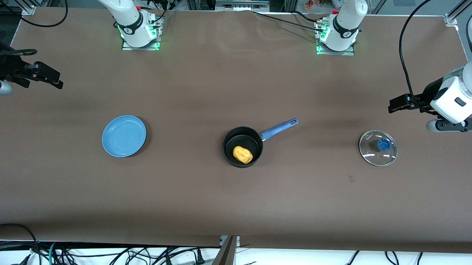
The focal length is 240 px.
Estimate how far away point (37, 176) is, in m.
1.048
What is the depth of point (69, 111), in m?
1.146
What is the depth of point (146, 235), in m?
0.967
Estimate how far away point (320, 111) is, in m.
1.144
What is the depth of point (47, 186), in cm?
103.5
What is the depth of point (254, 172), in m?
1.051
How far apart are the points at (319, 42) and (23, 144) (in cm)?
151.6
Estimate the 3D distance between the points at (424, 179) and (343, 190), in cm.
36.5
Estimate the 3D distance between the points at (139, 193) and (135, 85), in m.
0.530
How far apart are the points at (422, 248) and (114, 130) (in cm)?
139.0
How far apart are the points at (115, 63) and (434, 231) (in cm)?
163.2
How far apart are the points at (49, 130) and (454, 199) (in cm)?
181.9
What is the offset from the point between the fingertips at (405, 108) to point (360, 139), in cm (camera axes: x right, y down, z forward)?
8.4, 9.9, 41.0
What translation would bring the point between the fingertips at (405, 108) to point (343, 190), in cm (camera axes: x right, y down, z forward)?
-2.9, 31.6, 33.8
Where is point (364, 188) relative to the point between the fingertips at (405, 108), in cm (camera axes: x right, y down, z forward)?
6.2, 30.9, 34.1
